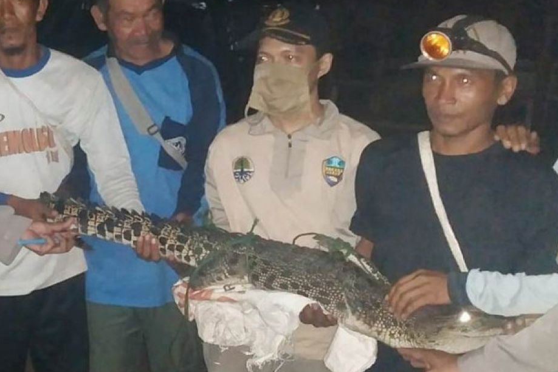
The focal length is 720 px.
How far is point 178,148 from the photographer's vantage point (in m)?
2.62

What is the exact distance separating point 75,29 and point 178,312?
116 inches

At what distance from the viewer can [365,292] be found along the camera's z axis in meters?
2.21

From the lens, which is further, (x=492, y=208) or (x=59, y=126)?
(x=59, y=126)

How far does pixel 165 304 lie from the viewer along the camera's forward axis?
264 centimetres

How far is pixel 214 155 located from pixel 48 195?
619mm

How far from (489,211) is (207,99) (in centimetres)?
112

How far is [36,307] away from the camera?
2.56 meters

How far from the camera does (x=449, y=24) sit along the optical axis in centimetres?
213

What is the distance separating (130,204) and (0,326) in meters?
0.63

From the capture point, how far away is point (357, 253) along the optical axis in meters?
2.28

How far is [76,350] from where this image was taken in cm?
263

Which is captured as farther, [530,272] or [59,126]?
[59,126]

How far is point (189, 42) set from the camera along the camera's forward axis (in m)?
4.81

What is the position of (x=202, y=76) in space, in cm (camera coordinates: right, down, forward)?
(-28, -41, 267)

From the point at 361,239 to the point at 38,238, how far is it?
112 cm

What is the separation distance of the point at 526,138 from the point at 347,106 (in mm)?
5858

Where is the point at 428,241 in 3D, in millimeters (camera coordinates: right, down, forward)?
(441, 164, 2127)

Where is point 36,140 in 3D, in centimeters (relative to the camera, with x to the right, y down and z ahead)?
(-85, -16, 248)

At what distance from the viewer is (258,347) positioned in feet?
7.48
